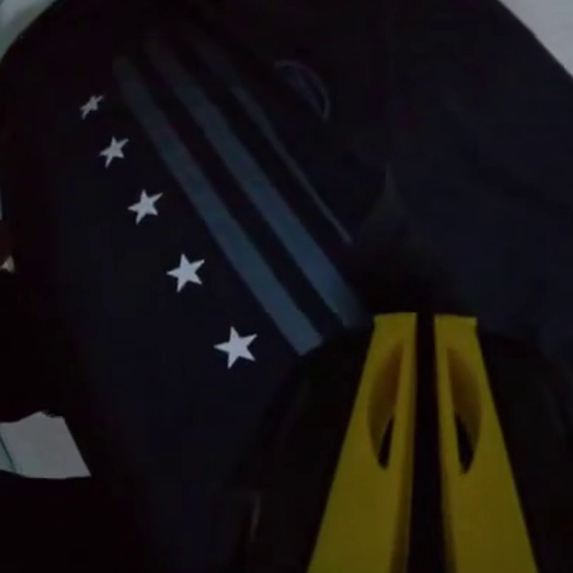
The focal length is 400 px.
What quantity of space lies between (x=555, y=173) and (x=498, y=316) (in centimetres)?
14.0

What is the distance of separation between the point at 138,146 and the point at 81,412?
22.5cm

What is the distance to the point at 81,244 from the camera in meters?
0.353

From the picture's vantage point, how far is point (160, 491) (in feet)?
0.962

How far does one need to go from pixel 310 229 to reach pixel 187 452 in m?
0.190

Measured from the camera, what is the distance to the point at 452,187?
302 mm

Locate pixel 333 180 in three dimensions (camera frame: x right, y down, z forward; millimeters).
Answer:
(33, -84, 320)

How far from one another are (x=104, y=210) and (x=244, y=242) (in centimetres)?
13.6

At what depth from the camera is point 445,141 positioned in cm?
31.2

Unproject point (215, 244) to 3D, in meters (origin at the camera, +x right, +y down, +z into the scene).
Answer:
(-0.056, -0.033, 0.322)

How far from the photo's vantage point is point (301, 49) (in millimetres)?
355

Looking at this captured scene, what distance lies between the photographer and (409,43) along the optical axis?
34.2cm

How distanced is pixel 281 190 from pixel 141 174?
125 millimetres

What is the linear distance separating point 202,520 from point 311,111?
336mm

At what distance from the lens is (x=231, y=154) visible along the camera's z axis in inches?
13.30

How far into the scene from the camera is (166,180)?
34.2cm

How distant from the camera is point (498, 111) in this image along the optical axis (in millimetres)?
311

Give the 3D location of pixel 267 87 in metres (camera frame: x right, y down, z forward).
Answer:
(-0.026, -0.175, 0.350)
